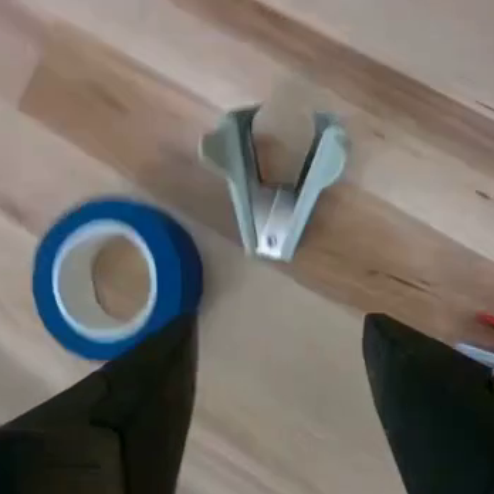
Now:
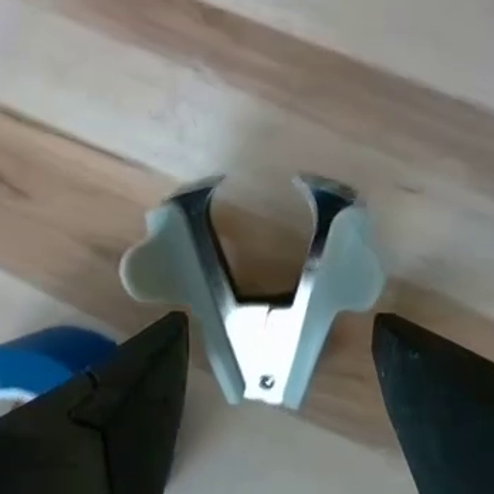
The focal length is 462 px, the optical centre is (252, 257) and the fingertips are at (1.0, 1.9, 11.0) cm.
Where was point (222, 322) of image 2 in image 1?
[249, 195]
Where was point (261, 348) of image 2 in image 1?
[271, 217]
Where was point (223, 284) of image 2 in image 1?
[253, 171]
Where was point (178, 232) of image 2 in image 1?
[231, 132]
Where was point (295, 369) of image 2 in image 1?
[290, 233]
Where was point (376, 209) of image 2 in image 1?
[355, 144]
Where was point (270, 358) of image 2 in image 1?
[275, 224]
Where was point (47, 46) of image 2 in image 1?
[158, 19]
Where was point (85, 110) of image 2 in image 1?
[176, 62]
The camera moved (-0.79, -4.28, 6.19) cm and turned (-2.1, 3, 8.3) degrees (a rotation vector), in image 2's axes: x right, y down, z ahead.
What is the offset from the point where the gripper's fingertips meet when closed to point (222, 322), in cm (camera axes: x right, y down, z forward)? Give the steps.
Match in image 1: (249, 195)
Lens distortion: small
Corrected for the turn = (249, 195) rotated by (2.1, -3, -8.3) degrees = (215, 180)
Disparity in y = 180 - 322 = -142 px
Pixels from centre = 180 - 257 = -77 px
Depth = (focal length * move down - pixels from centre * move ahead) / disparity = (462 * (-4.28) - (-77) * 6.19) / (-142) = (-1977.36 - (-476.63)) / (-142) = -1500.73 / (-142) = 10.6 cm
Right of the camera = (x - centre x) * depth / focal length = (222 - 252) * 10.6 / 462 = -0.7 cm
Down from the camera = (y - centre y) * depth / focal length = (322 - 257) * 10.6 / 462 = 1.5 cm
From the fingertips = (right, down, depth) - fingertips = (-0.7, 1.5, 10.6) - (1.0, 1.9, 11.0) = (-1.7, -0.4, -0.4) cm
Would closing now pinch that exact spot? yes
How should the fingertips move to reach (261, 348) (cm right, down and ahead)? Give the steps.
Match in image 1: (271, 217)
Lens distortion: small
Corrected for the turn = (271, 217) rotated by (2.1, -3, -8.3) degrees = (240, 199)
Disparity in y = 199 - 348 = -149 px
Pixels from centre = 199 - 257 = -58 px
Depth = (focal length * move down - pixels from centre * move ahead) / disparity = (462 * (-4.28) - (-58) * 6.19) / (-149) = (-1977.36 - (-359.02)) / (-149) = -1618.34 / (-149) = 10.9 cm
Right of the camera = (x - centre x) * depth / focal length = (261 - 252) * 10.9 / 462 = 0.2 cm
Down from the camera = (y - centre y) * depth / focal length = (348 - 257) * 10.9 / 462 = 2.1 cm
From the fingertips = (right, down, depth) - fingertips = (0.2, 2.1, 10.9) - (1.0, 1.9, 11.0) = (-0.8, 0.2, -0.1) cm
Would closing now pinch that exact spot? yes
